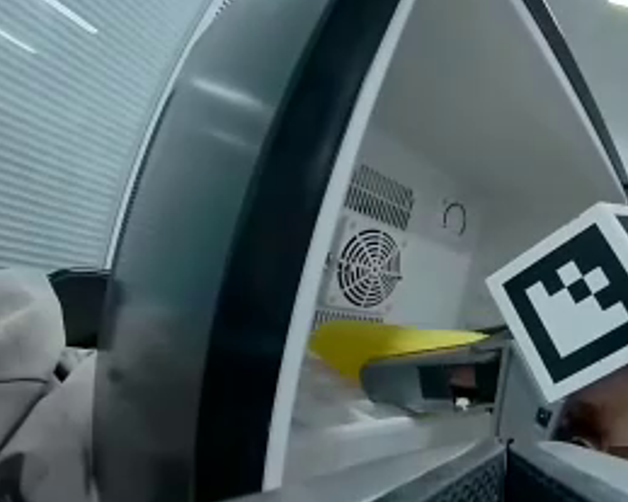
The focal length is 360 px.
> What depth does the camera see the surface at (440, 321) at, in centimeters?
44.5cm
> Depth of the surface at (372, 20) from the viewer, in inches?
4.4in
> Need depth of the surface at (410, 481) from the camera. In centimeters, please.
7.8cm
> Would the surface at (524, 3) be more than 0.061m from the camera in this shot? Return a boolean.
true
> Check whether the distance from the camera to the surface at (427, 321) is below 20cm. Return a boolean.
false
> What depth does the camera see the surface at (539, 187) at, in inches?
13.7in
